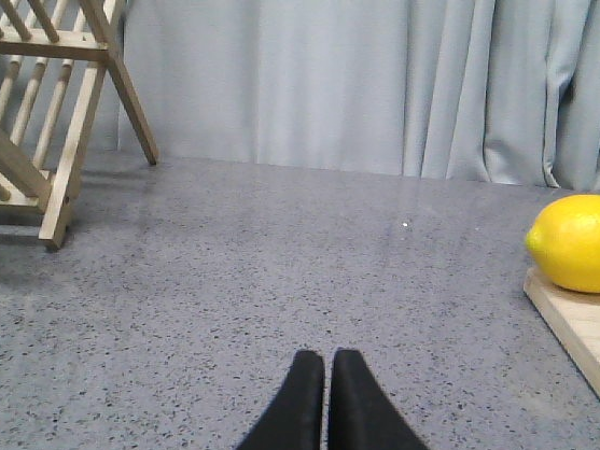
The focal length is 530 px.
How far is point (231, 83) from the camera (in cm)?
67.0
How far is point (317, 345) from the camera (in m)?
0.308
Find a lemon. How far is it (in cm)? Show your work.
Pixel: (598, 243)
Endpoints: (596, 195), (596, 293)
Apparent size = 293 - 195 = 98 px
Actual size ~ 6.4 cm
Distance from the camera = focal length * actual size / apparent size = 530 * 6.4 / 98 = 34.6 cm
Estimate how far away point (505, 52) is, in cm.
65.2
